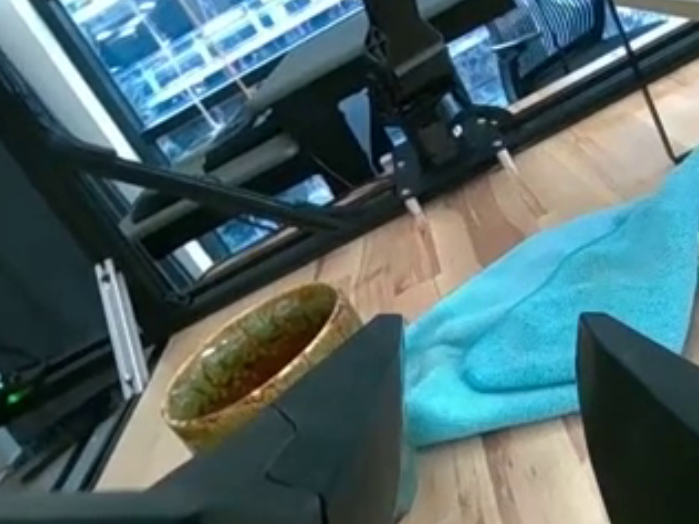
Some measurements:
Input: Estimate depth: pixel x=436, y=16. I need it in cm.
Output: 99.4 cm
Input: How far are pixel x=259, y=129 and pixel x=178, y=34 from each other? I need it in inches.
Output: 102.0 in
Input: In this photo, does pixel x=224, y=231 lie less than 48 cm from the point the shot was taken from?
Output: nope
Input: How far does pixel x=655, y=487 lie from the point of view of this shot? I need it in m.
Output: 0.077 m
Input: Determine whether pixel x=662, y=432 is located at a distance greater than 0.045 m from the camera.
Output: yep
